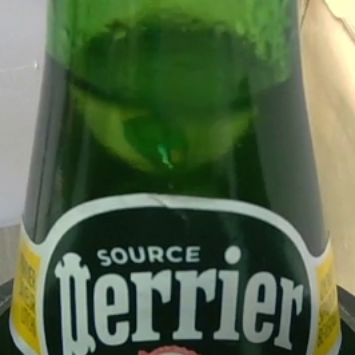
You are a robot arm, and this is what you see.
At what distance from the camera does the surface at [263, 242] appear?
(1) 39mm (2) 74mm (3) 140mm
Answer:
(2)
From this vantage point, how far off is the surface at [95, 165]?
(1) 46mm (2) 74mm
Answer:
(2)
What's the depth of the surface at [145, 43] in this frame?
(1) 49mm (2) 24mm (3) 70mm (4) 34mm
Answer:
(3)
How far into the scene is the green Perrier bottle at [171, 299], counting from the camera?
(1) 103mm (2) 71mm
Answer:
(2)
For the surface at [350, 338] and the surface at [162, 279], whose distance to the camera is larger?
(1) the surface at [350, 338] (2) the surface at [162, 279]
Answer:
(1)
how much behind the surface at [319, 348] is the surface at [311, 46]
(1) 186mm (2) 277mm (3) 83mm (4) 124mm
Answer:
(2)
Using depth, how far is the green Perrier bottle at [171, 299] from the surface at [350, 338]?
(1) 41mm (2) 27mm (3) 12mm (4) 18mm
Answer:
(1)
